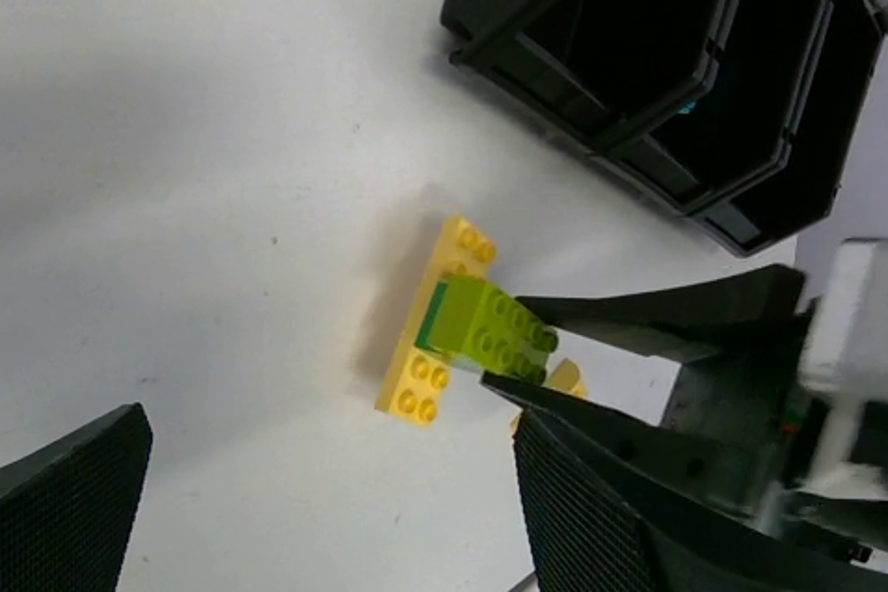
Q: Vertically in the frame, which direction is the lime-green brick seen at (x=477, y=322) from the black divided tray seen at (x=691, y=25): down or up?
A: Down
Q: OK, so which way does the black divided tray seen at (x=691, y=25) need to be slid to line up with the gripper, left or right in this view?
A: Left
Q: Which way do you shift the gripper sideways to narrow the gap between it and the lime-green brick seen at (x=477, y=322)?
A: Right
